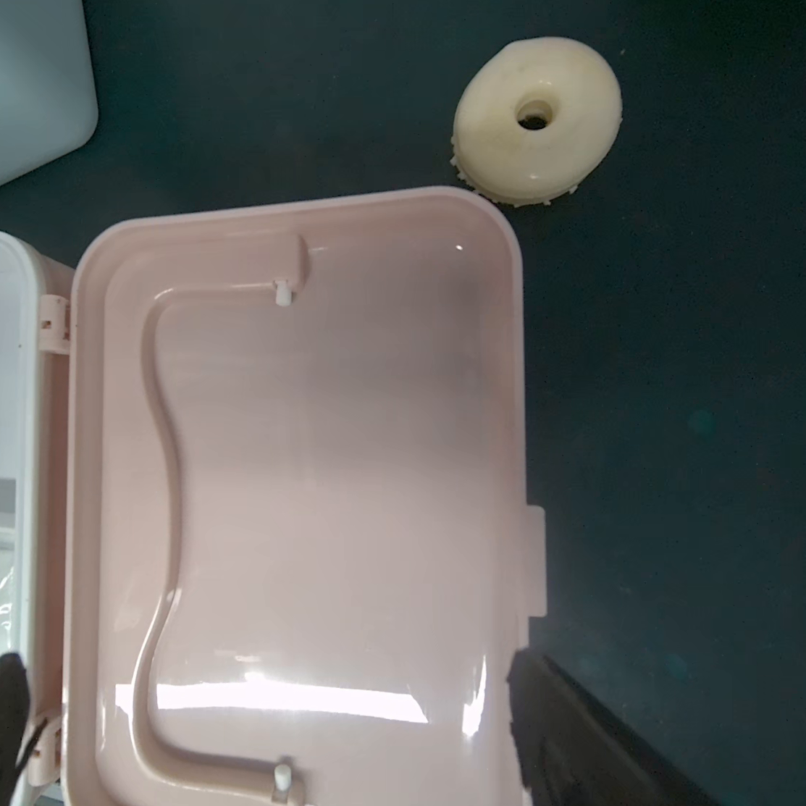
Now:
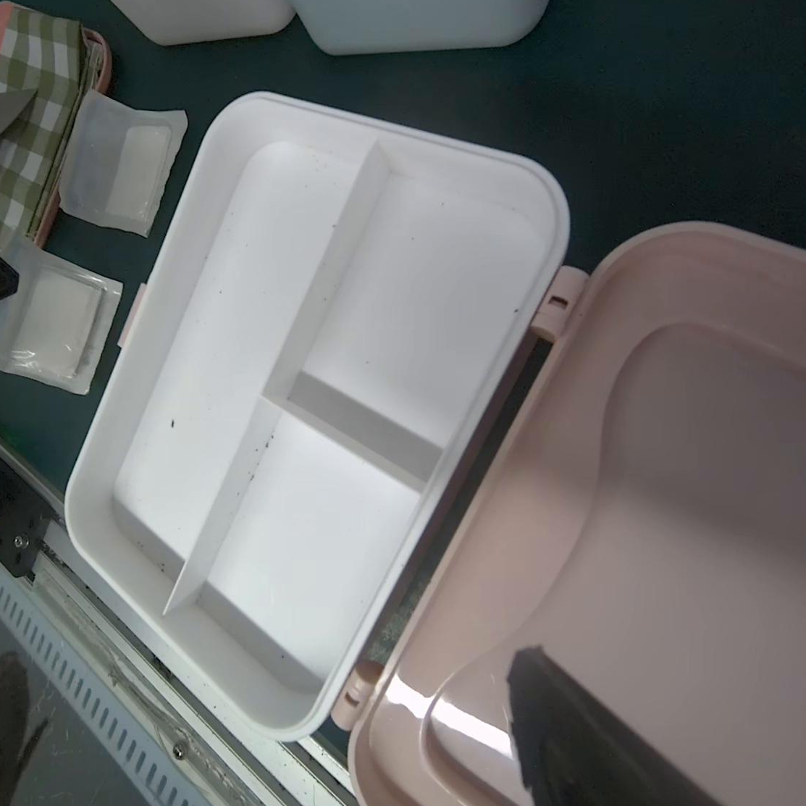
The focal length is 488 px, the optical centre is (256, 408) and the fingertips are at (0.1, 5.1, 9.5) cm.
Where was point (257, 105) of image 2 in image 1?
out of view
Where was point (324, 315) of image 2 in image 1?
out of view
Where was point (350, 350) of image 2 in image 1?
out of view
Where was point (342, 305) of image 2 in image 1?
out of view
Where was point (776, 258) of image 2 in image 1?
[194, 225]
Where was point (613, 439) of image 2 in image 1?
[159, 405]
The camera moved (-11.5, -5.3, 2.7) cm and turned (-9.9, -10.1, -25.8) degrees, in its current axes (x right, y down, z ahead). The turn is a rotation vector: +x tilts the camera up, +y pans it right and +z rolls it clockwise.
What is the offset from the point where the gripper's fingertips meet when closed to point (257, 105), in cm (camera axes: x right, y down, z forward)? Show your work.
In image 1: out of view, so can't triangulate
Estimated depth ≈ 21.8 cm
Right of the camera ≈ 0.0 cm
Down from the camera ≈ -12.6 cm
Offset = (right, down, depth) - fingertips = (0.0, -12.6, 21.8) - (0.1, 5.1, 9.5) = (-0.1, -17.7, 12.3) cm
If I closed now, would that point be between the fingertips? no
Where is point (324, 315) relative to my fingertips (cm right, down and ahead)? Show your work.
In image 1: out of view, so can't triangulate
Estimated depth ≈ 21.7 cm
Right of the camera ≈ 3.0 cm
Down from the camera ≈ -3.8 cm
Offset = (right, down, depth) - fingertips = (3.0, -3.8, 21.7) - (0.1, 5.1, 9.5) = (2.9, -8.9, 12.2) cm
If I closed now, would that point be between the fingertips? no
